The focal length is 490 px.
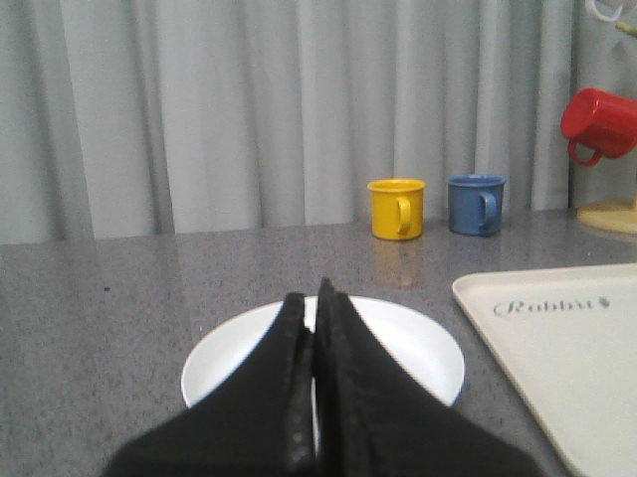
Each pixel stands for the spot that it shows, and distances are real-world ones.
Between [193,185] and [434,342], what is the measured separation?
1.559 ft

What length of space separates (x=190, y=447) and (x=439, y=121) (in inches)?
28.15

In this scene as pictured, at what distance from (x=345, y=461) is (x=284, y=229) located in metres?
0.669

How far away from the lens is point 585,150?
669mm

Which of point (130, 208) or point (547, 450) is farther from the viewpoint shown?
point (130, 208)

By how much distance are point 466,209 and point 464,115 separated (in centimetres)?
17.5

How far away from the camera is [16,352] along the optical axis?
15.92 inches

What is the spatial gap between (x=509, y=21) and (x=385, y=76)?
0.183m

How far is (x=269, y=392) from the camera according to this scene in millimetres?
74

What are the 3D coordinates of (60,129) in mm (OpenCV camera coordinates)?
(-373, -125, 708)

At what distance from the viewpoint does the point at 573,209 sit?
0.736 m

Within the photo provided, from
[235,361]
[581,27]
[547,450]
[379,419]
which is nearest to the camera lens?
[379,419]

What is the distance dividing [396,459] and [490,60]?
0.725 metres

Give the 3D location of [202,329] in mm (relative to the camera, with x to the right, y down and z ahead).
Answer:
(-101, 98, 423)

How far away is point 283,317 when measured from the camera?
108 millimetres

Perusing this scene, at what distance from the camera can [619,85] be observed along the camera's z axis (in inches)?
28.42

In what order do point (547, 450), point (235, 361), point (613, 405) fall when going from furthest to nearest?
point (235, 361) → point (613, 405) → point (547, 450)

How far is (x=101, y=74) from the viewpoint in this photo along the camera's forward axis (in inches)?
26.67

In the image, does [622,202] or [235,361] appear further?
[622,202]

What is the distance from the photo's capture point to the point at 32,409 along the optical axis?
1.062 ft

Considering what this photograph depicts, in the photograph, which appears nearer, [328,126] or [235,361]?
[235,361]

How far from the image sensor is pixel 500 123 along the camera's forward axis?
2.350ft

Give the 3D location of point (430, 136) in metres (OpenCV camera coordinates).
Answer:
(0.165, -0.119, 0.726)
